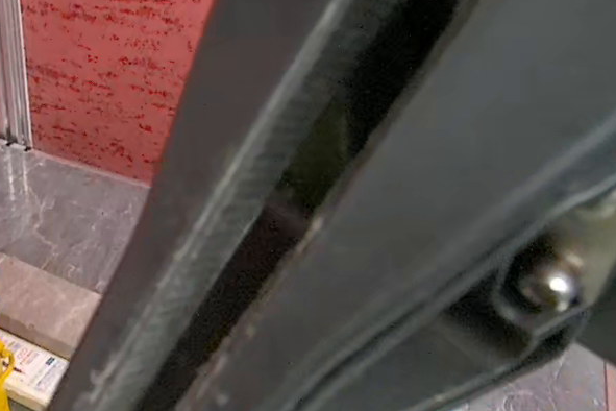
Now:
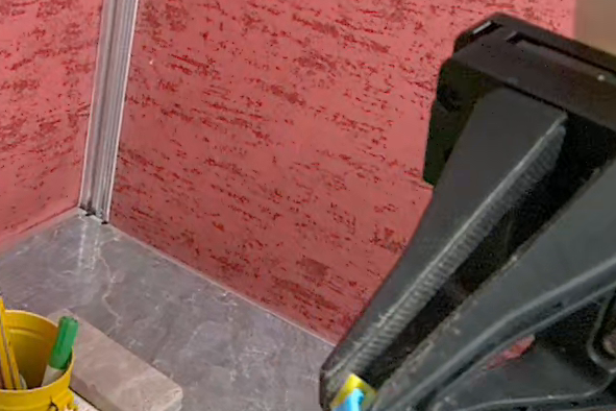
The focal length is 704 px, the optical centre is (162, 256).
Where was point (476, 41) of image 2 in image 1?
moved
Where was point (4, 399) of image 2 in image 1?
out of view
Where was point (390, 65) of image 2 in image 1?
out of view
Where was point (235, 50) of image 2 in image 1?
out of view
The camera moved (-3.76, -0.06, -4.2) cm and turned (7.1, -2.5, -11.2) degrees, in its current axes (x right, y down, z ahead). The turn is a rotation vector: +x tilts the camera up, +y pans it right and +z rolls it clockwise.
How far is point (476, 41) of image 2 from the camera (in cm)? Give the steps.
Match in image 1: it moved, so can't triangulate
Estimated depth ≈ 18.4 cm
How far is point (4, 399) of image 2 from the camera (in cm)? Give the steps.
Match in image 1: out of view, so can't triangulate
Estimated depth ≈ 49.4 cm
